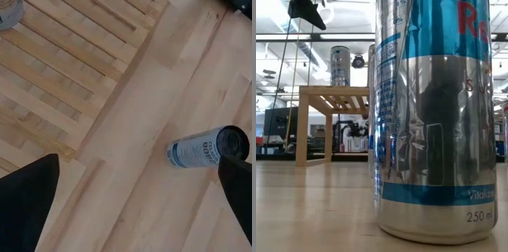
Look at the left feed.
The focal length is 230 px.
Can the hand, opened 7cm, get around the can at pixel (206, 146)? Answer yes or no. Yes
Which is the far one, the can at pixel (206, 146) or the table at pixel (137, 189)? The table, by depth.
